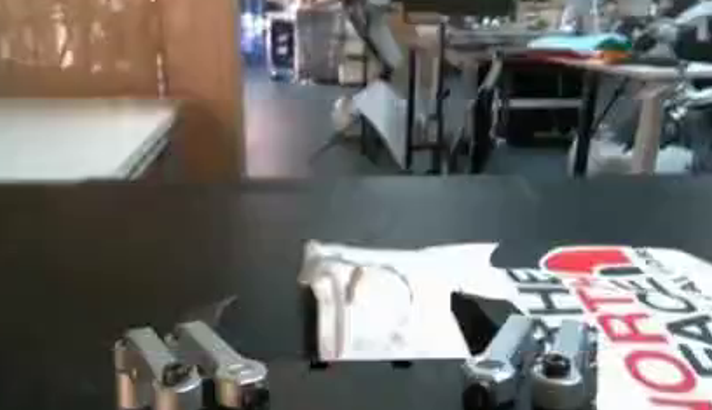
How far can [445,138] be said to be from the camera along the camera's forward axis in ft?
10.13

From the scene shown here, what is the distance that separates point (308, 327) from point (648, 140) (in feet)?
5.83

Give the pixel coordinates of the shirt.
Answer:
(674, 344)

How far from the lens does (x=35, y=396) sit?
32.6 centimetres

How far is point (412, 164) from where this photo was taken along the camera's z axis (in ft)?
12.04

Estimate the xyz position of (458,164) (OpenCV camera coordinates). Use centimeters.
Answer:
(51.9, -21.0, 299.2)

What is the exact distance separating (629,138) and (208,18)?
2.63 meters

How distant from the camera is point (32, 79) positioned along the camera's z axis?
4.169 feet

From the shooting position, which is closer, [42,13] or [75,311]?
[75,311]

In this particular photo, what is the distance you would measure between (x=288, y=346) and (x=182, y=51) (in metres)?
0.99

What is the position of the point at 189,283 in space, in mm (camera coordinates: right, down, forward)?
(-132, 62, 453)

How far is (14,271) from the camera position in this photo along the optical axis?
0.47 meters

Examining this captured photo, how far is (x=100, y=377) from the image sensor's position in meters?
0.34

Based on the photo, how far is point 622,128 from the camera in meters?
3.17

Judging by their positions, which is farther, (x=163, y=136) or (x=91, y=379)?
(x=163, y=136)

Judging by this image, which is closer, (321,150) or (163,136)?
(163,136)

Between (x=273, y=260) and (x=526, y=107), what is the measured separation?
3.85 metres

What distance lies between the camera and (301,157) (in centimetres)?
369.6
